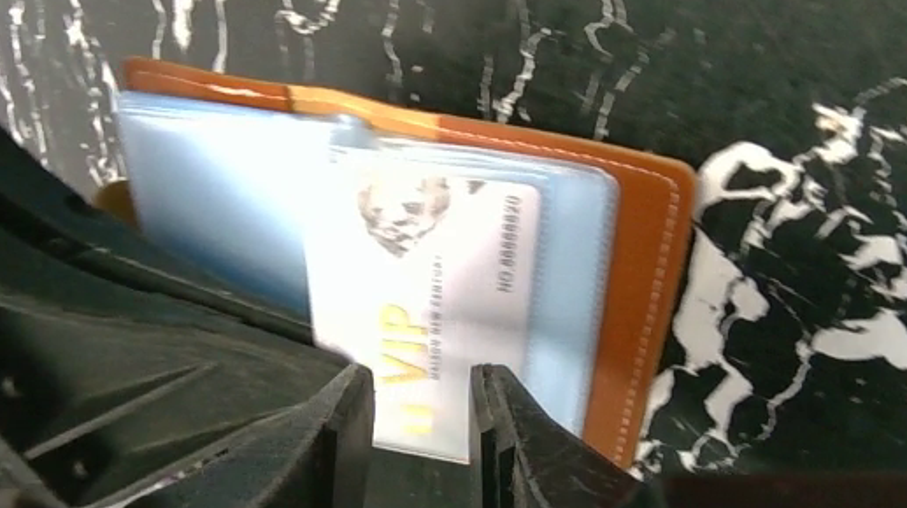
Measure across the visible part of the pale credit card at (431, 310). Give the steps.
Actual span ≈ 5.5 cm
Edges: (311, 299), (527, 320)
Span in pixels = √((527 - 311)² + (320 - 299)²) = 217 px
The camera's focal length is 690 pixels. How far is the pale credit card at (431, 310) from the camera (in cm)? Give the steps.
Depth = focal length · actual span / span in pixels = 690 · 5.5 / 217 = 17.5 cm
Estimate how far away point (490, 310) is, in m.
0.162
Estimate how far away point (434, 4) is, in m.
0.169
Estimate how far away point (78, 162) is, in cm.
38.7
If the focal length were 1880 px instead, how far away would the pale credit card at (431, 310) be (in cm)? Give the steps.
Depth = focal length · actual span / span in pixels = 1880 · 5.5 / 217 = 47.6 cm
